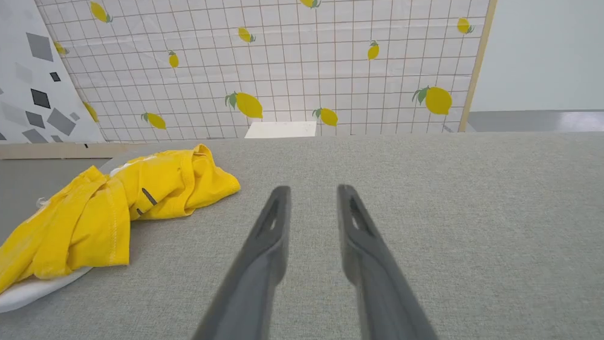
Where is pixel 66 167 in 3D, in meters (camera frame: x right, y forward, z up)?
(-0.885, 1.087, 0.011)

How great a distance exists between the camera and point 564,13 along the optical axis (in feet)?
2.843

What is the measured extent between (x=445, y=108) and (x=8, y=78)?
1405 mm

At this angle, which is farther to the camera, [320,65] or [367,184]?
[320,65]

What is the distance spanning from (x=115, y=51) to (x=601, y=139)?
1.122m

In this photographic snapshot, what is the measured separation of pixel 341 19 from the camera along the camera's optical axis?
0.775 m

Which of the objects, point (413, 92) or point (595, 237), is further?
point (413, 92)

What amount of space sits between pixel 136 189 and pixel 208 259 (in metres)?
0.102

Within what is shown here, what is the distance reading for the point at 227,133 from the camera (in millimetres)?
1003

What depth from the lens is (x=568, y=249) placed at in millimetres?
240

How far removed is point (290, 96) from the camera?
0.910 m

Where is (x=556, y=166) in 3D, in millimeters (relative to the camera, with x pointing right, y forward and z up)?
(301, 341, 5)

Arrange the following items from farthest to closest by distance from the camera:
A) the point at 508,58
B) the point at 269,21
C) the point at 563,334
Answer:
1. the point at 508,58
2. the point at 269,21
3. the point at 563,334

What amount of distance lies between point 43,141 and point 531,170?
1450mm

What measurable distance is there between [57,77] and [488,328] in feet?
4.034

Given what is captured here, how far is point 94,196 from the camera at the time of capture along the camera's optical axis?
0.876 ft

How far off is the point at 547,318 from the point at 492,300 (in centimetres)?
3.5

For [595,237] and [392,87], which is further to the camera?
[392,87]

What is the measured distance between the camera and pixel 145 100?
955mm

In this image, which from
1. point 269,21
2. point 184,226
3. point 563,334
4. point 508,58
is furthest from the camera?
point 508,58

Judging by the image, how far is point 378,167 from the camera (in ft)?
1.175

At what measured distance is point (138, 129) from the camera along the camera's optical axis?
1.020m

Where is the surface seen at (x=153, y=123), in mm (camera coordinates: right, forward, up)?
(-507, 1002, 161)
